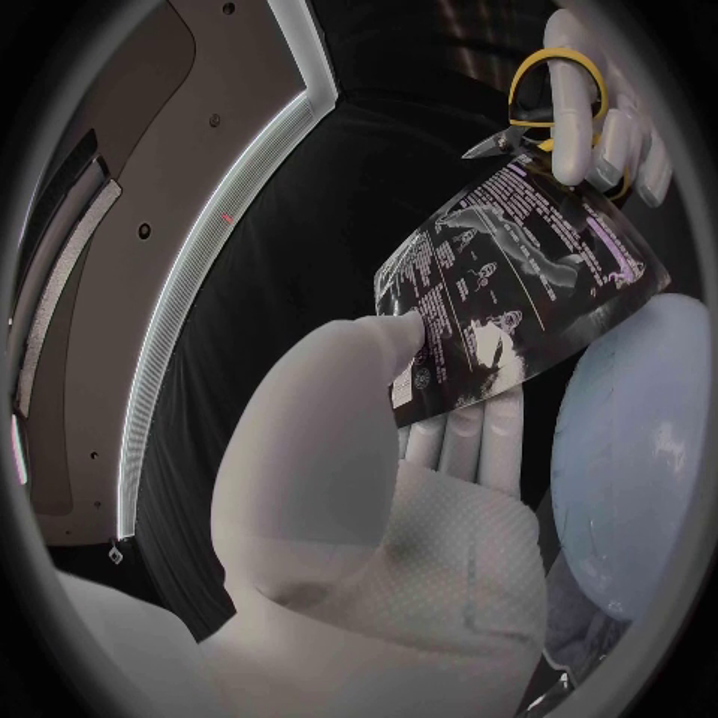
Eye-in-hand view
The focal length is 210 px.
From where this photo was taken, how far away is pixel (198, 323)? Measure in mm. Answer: Somewhere near 1009 mm.
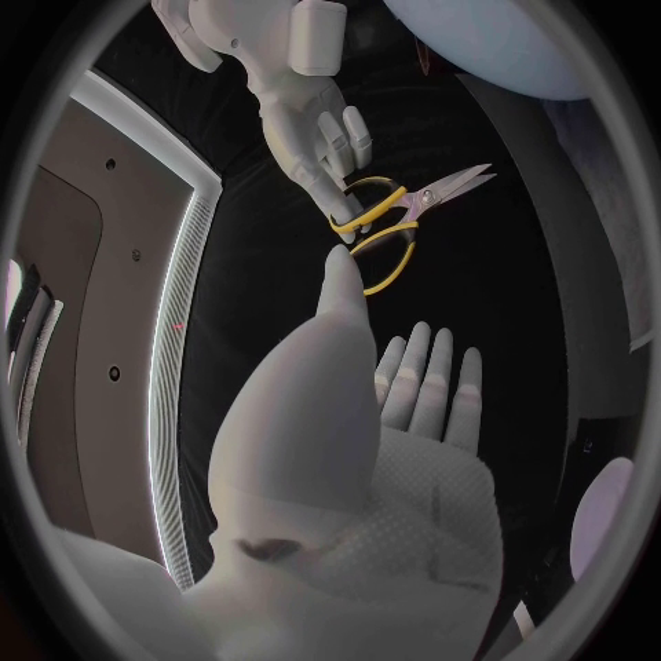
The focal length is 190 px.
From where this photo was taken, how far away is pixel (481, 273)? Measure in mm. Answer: Somewhere near 420 mm.
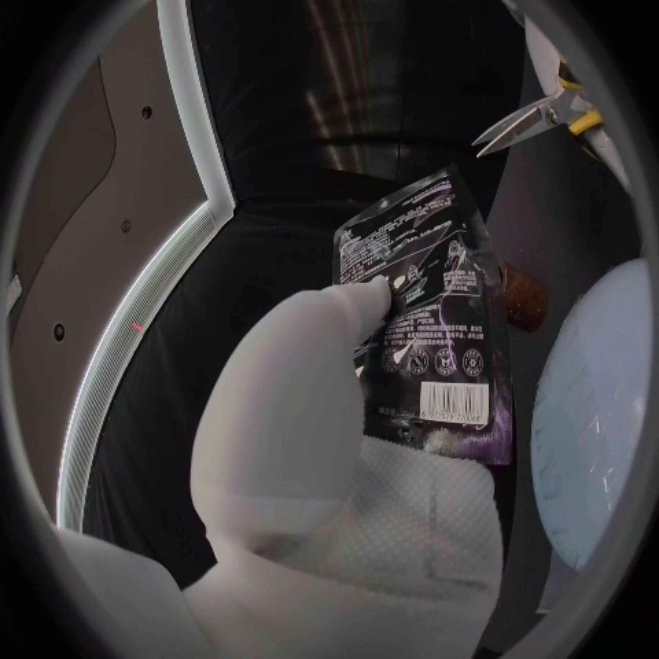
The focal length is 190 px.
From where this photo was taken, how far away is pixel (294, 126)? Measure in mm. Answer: Somewhere near 824 mm.
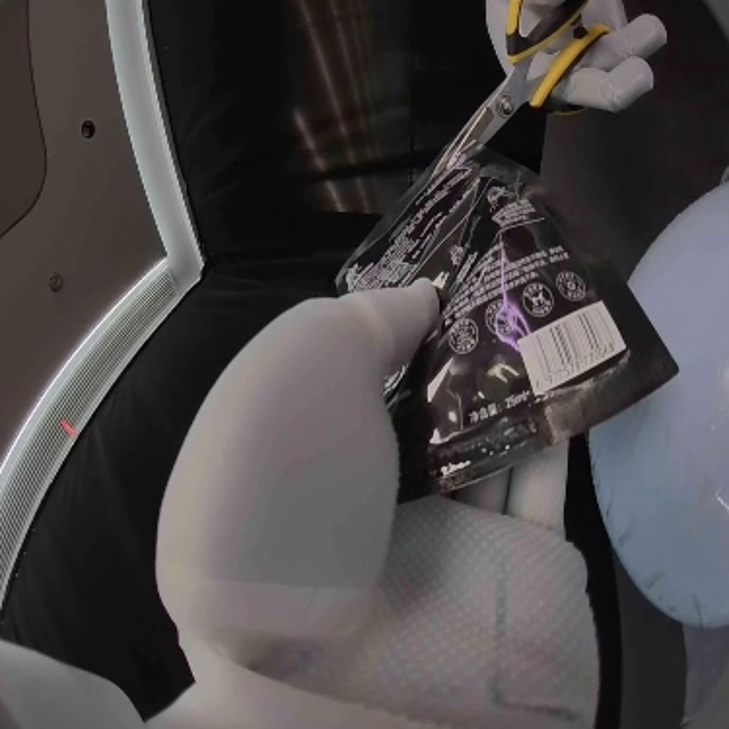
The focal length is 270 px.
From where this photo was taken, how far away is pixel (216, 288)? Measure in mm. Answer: Somewhere near 1310 mm.
